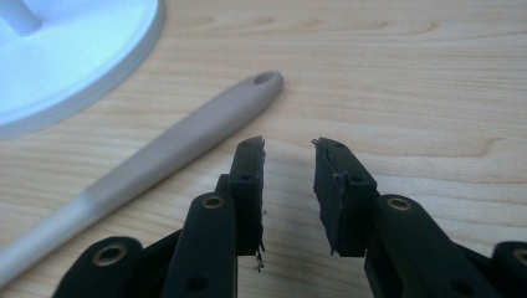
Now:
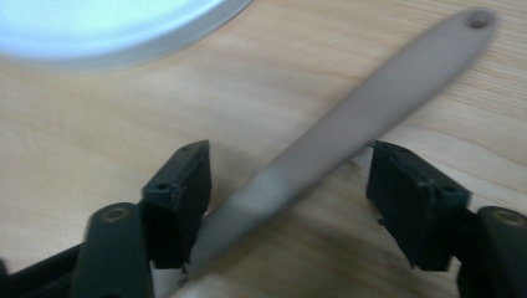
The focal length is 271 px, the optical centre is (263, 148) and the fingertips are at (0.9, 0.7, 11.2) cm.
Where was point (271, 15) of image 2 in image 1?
[142, 81]
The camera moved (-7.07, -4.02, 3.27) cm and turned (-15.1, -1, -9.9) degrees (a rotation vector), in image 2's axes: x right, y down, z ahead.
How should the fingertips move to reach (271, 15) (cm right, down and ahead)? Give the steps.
Match in image 1: (142, 81)
Lens distortion: small
With the camera's turn undone = (142, 81) rotated by (15.1, 1, 9.9) degrees = (155, -24)
Parallax in x = 155 − 271 = -116 px
Pixels from centre = 155 − 263 = -108 px
Depth = (focal length × move right − pixels from centre × move ahead) ÷ parallax = (271 × (-7.07) − (-108) × 3.27) ÷ (-116) = (-1915.97 − (-353.16)) ÷ (-116) = -1562.81 ÷ (-116) = 13.5 cm
Right of the camera = (x − centre x) × depth ÷ focal length = (271 − 263) × 13.5 ÷ 271 = 0.4 cm
Down from the camera = (y − centre y) × depth ÷ focal length = (15 − 148) × 13.5 ÷ 271 = -6.6 cm
From the fingertips = (right, down, depth) − fingertips = (0.4, -6.6, 13.5) − (0.9, 0.7, 11.2) = (-0.5, -7.3, 2.3) cm
Between the fingers? no
